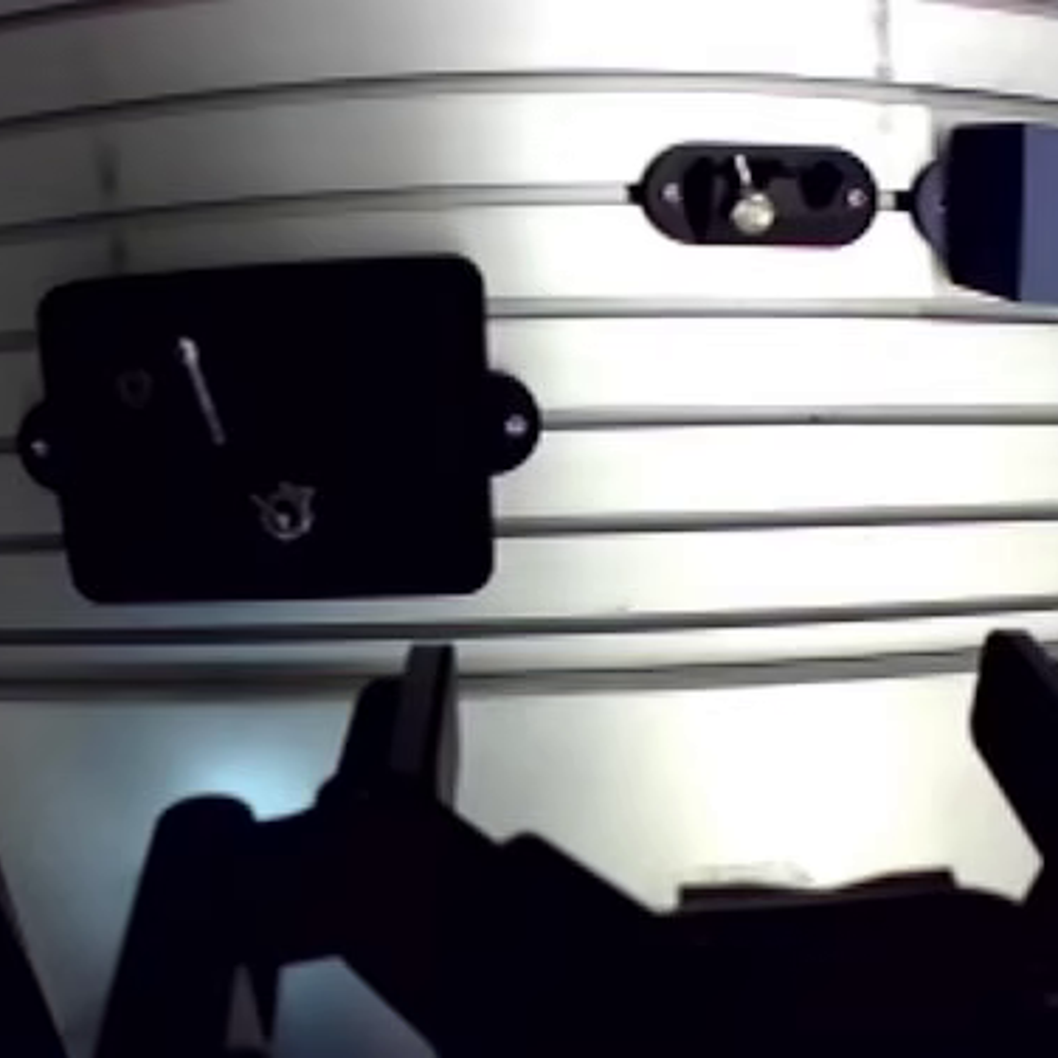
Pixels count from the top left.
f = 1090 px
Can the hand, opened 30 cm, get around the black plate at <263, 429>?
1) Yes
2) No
1
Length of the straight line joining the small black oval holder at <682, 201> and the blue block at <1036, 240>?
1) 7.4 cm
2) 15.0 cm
2
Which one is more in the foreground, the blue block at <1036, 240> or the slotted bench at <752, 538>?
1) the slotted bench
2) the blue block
2
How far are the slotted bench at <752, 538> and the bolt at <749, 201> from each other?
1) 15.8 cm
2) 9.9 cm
1
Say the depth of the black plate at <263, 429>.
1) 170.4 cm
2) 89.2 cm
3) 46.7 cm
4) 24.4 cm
3
